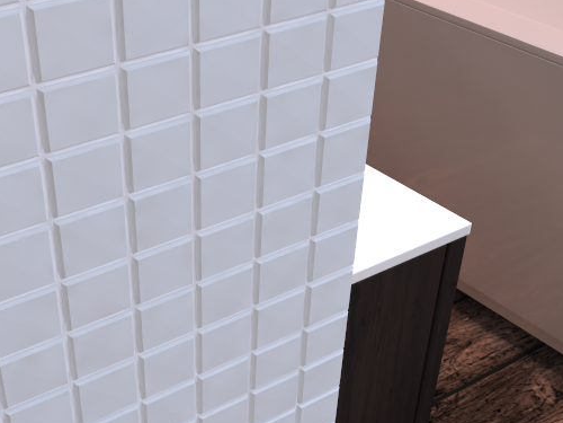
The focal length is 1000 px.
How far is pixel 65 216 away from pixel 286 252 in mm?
80

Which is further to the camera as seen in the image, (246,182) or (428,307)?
(428,307)

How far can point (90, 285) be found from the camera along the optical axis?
25 cm

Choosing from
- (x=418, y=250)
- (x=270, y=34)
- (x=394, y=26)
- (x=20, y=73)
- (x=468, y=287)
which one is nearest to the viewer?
(x=20, y=73)

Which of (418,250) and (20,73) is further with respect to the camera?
(418,250)

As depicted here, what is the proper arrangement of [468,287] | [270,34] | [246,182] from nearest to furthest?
1. [270,34]
2. [246,182]
3. [468,287]

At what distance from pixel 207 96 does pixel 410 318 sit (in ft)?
2.06

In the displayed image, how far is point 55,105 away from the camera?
0.22 metres

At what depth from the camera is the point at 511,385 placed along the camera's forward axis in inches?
78.5

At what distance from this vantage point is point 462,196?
6.57ft

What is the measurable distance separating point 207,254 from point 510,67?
1.58 metres

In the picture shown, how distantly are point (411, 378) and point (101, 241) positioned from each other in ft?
2.28

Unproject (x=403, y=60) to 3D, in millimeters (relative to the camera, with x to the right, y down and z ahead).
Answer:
(237, -294, 1987)

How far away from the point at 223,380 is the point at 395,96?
1773 mm

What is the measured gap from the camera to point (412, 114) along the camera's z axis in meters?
2.02

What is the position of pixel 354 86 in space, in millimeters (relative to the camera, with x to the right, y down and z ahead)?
(20, -34, 277)

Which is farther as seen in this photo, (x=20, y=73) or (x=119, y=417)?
(x=119, y=417)

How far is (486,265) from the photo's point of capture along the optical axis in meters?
2.04

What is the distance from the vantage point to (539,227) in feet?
6.13

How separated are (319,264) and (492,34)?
155cm

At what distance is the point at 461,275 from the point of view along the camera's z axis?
212cm

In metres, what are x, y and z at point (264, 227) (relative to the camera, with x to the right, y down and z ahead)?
(-0.01, 0.00, 0.28)

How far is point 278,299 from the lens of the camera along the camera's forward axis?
1.01 feet
